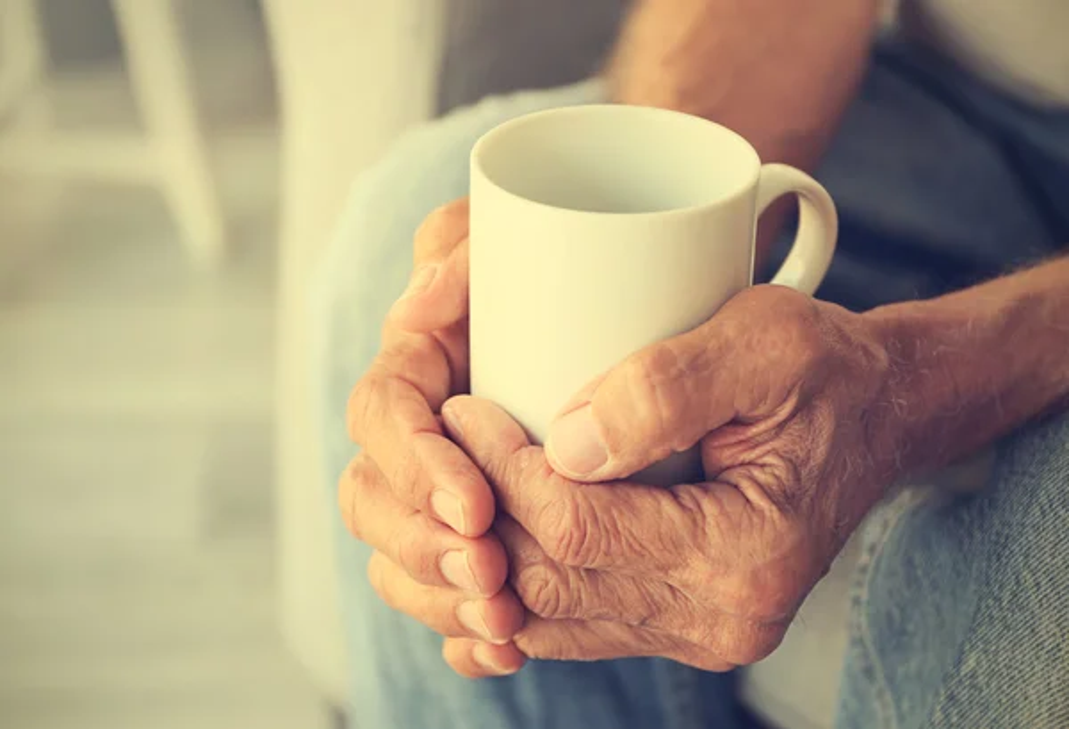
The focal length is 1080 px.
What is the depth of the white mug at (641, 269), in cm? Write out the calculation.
Opposite edges: (469, 250), (835, 250)
True size ≈ 13.6 cm
Apparent size = 835 − 469 = 366 px
Distance from the camera = focal length × true size / apparent size = 1080 × 13.6 / 366 = 40.1 cm
